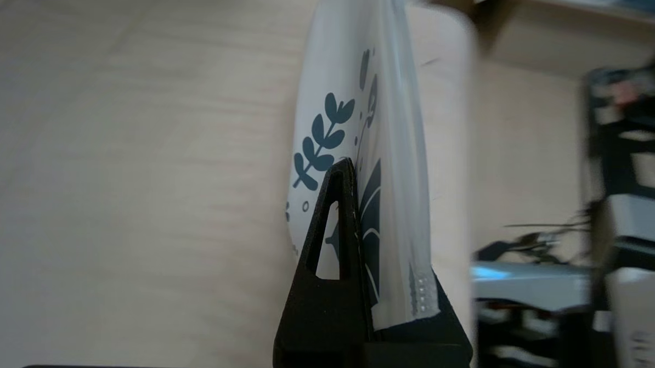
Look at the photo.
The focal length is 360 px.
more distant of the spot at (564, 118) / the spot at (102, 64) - the spot at (564, 118)
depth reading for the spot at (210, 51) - 25 cm
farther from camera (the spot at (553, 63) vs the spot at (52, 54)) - the spot at (553, 63)
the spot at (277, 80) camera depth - 24 cm
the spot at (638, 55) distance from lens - 131 cm
